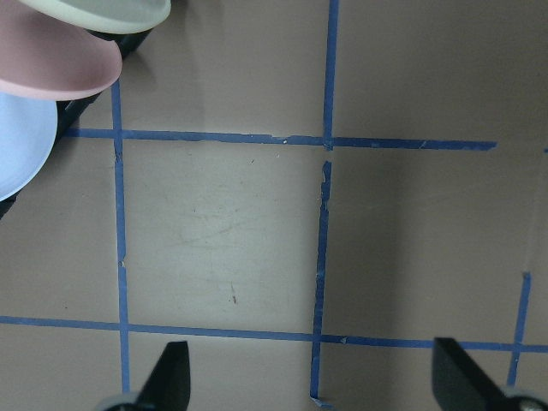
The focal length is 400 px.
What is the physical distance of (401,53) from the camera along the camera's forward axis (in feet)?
1.398

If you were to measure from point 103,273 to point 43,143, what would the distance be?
0.548 ft

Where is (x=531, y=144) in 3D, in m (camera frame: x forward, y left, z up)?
(0.436, -0.280, 0.069)

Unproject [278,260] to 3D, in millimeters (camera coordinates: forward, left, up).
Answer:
(475, -3, -64)

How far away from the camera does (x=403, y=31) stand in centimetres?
42.2

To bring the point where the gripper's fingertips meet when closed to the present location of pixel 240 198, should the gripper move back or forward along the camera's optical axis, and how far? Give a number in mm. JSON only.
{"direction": "forward", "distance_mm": 303}

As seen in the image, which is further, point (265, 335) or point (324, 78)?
point (265, 335)

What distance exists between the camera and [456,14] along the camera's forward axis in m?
0.416

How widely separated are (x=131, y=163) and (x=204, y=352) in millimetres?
249

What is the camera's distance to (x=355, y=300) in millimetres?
479

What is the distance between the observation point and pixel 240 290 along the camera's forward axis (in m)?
0.484

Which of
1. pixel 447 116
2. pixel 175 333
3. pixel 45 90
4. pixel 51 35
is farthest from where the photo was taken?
pixel 175 333

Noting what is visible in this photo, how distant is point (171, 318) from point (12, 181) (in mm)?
235

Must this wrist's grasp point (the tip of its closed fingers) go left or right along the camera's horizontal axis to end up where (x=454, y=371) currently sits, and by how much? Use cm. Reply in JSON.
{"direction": "right", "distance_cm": 4.4}

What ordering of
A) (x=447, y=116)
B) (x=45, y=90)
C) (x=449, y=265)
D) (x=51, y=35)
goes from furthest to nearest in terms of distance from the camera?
(x=449, y=265) > (x=447, y=116) > (x=51, y=35) > (x=45, y=90)

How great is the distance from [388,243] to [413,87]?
0.579ft

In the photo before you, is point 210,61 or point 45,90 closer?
point 45,90

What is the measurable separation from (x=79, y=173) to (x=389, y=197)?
36.2 cm

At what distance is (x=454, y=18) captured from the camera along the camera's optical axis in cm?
41.7

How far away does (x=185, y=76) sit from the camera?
44.1cm

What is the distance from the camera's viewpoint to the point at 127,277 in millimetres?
487

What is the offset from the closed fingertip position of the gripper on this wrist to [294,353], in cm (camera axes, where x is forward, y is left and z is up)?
(33.5, -1.1, -12.5)

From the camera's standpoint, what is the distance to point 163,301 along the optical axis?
19.33 inches

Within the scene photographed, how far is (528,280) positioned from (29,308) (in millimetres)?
611

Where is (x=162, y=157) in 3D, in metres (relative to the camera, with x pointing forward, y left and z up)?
(0.459, 0.132, 0.057)

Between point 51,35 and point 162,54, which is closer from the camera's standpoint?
point 51,35

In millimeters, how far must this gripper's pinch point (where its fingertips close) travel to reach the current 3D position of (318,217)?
308
